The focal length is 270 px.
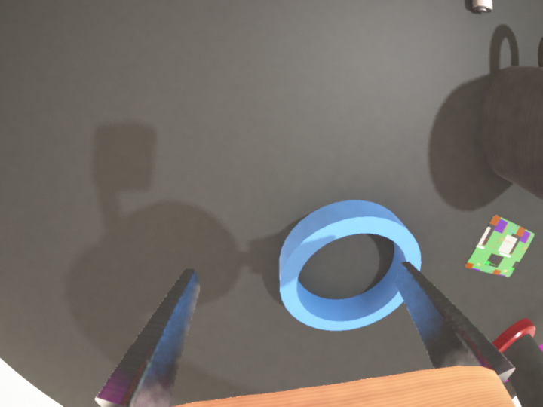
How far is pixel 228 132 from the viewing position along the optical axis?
5.96 inches

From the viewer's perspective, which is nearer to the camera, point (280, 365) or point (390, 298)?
point (390, 298)

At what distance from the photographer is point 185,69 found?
0.136 metres

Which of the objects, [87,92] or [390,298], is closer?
[87,92]

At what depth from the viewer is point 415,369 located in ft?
0.847

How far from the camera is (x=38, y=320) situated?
0.795ft

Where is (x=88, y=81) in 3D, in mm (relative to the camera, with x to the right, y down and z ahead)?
(-120, -80, 135)

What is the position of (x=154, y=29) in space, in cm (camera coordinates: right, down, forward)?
(-6.9, -10.2, 12.5)

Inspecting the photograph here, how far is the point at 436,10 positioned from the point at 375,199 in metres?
0.133

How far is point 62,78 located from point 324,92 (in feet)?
0.582

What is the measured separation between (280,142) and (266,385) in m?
0.268

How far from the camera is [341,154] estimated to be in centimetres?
15.6

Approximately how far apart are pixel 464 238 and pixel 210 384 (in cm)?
30.7

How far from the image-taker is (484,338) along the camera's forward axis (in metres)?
0.053

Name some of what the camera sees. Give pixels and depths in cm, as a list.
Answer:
- card (500, 247): 18.4 cm

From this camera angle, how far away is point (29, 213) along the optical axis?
176 mm

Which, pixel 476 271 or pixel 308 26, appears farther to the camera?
pixel 476 271

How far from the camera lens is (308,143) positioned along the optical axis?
15.4cm
